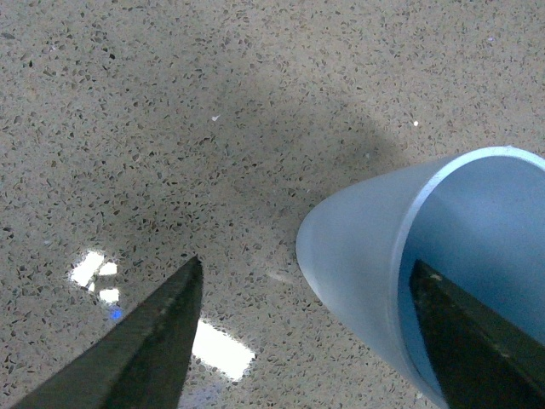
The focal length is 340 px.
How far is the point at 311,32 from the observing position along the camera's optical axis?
0.195 metres

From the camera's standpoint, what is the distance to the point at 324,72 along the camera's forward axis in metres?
0.196

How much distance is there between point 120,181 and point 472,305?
14.9 cm

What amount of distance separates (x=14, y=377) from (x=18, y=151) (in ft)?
0.326

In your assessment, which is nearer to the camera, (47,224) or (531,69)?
(47,224)

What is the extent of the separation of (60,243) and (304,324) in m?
0.128

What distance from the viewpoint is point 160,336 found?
0.072 meters

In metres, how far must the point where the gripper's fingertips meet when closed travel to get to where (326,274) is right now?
0.026

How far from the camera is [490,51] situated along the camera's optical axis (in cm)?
23.7

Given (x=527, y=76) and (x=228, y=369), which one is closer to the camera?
(x=228, y=369)

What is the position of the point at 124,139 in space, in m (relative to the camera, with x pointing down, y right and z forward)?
(-0.034, -0.071, 0.162)

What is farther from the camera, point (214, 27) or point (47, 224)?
point (214, 27)

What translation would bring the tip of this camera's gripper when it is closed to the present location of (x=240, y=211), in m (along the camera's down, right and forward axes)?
(-0.017, -0.027, 0.076)

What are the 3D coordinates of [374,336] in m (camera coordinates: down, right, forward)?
(0.035, 0.029, 0.095)

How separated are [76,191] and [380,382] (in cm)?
19.6

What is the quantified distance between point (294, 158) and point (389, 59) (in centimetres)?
9.3

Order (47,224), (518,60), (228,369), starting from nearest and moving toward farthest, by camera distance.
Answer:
(47,224) < (228,369) < (518,60)

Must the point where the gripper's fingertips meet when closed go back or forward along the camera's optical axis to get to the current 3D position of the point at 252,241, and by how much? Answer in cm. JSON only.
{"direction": "forward", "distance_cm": 7.8}

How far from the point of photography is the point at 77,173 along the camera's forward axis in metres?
0.156

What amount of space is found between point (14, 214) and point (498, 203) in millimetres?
199

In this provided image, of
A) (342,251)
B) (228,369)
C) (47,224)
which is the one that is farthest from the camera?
(228,369)

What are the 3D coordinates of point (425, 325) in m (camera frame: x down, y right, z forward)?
(0.032, 0.042, 0.092)

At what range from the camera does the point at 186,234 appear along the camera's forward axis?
0.557 ft

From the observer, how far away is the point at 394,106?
0.210 m

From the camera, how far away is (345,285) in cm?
10.8

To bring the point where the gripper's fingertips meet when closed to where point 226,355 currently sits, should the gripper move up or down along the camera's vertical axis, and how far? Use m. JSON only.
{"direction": "down", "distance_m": 0.057}

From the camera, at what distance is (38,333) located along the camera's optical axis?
0.150 metres
